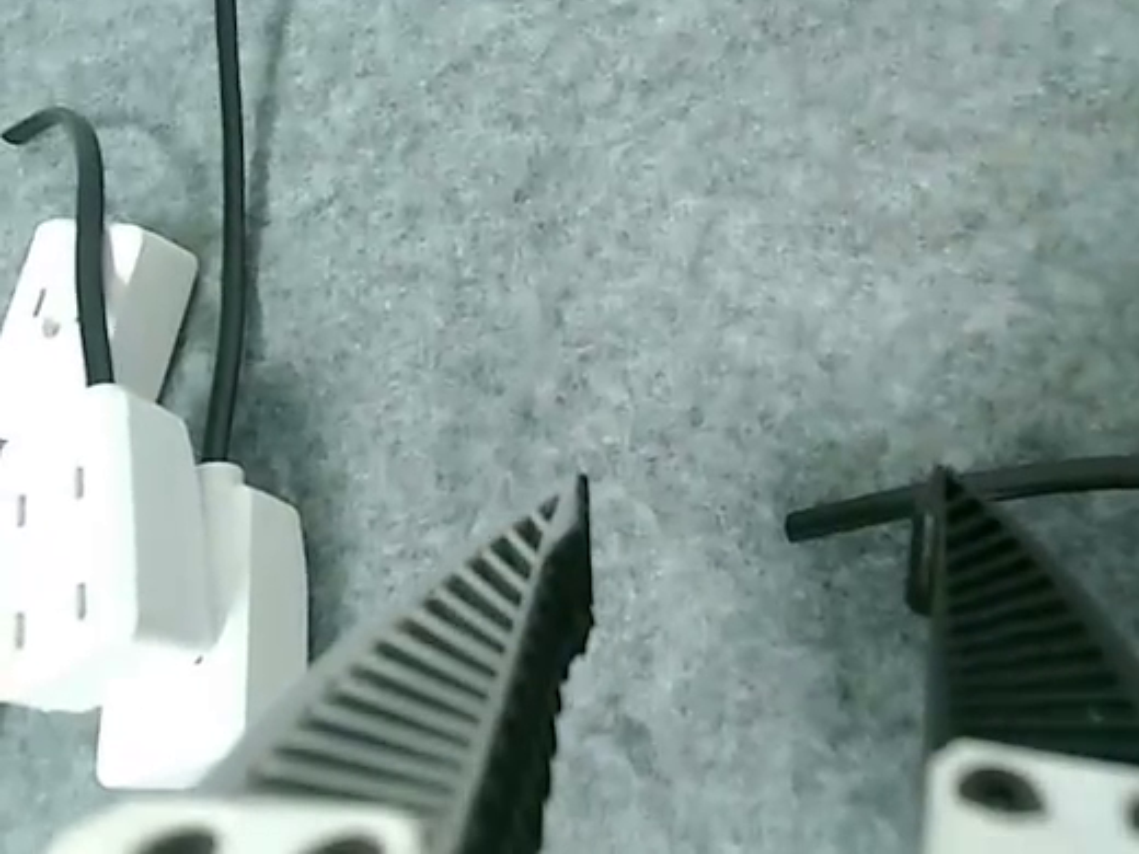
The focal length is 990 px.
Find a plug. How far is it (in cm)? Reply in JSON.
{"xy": [104, 570], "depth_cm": 15.9}
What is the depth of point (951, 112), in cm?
19.2
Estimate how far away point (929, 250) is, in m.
0.18
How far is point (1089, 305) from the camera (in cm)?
17.3
